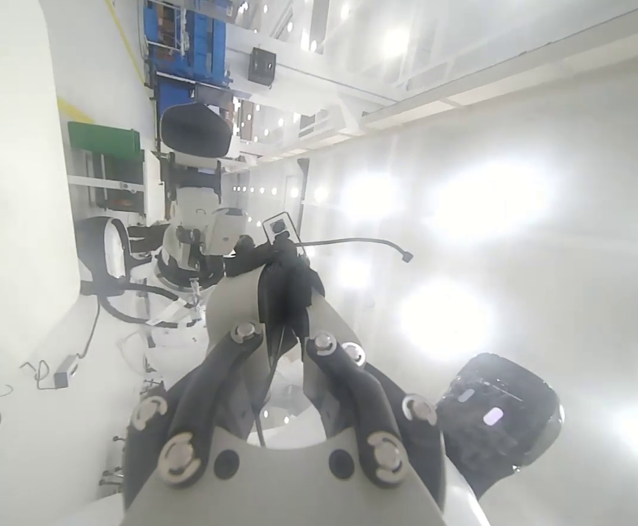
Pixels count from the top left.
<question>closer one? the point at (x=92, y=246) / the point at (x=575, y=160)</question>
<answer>the point at (x=92, y=246)</answer>
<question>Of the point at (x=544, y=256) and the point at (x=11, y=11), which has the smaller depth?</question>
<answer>the point at (x=11, y=11)</answer>
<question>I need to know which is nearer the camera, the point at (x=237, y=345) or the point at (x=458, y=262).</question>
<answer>the point at (x=237, y=345)</answer>
